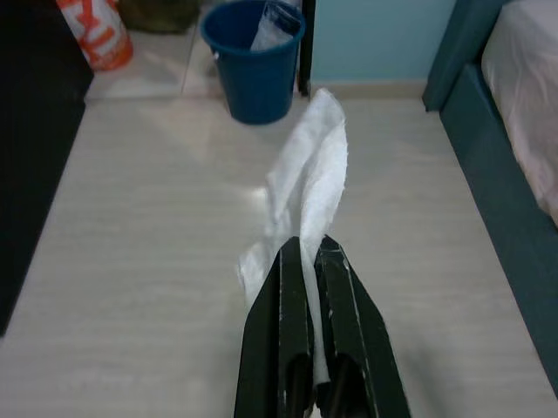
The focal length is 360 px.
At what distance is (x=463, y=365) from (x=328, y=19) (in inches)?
37.98

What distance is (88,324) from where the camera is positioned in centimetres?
82.7

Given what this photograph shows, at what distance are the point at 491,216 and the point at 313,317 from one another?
1.017 meters

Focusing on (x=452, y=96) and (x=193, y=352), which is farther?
(x=452, y=96)

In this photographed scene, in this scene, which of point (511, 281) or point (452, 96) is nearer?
point (511, 281)

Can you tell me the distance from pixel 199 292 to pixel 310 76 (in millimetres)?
777

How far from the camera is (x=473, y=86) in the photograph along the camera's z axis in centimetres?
97.9

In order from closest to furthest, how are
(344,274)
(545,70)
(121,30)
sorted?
(344,274) → (545,70) → (121,30)

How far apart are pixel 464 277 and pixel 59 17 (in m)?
1.435

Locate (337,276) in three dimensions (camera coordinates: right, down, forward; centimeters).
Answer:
(1.3, 1.5, 7.7)

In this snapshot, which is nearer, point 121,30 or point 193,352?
point 193,352

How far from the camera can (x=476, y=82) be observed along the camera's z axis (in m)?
0.979

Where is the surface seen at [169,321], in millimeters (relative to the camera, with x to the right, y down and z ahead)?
(-260, 265, 828)

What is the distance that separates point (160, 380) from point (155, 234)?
36.3cm

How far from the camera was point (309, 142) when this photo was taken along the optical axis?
4.72 inches

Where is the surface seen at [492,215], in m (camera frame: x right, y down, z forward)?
(0.557, 0.018, 0.923)

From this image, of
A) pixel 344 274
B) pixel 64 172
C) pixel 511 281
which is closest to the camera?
pixel 344 274

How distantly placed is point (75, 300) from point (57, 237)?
0.199m

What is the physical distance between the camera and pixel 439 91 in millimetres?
1134

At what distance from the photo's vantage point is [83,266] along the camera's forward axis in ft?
2.944

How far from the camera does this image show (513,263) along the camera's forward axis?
0.856 metres

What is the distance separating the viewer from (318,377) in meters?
0.066

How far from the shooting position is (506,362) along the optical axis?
780mm
